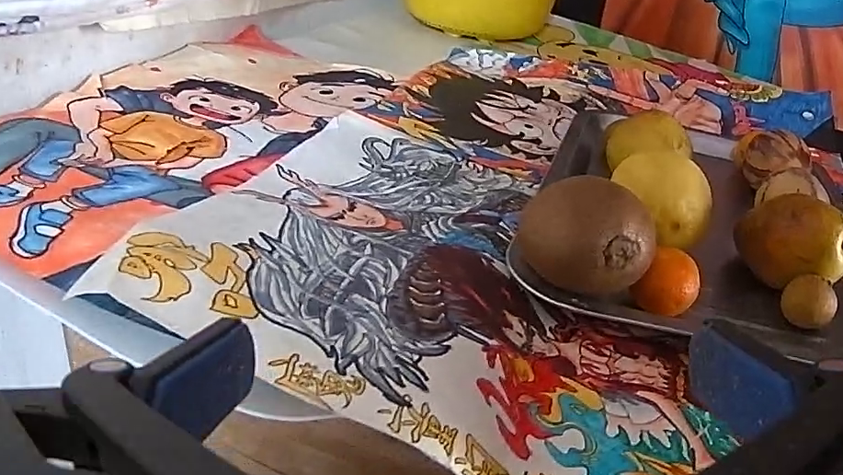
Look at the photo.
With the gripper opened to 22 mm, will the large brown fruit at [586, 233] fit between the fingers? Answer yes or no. no
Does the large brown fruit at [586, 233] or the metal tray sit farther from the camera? Between the large brown fruit at [586, 233] and the metal tray, the object deeper in the scene is the metal tray.
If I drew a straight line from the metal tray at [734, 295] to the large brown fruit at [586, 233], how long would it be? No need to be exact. The direct distance between the metal tray at [734, 295] and the large brown fruit at [586, 233] works out to 112 mm.
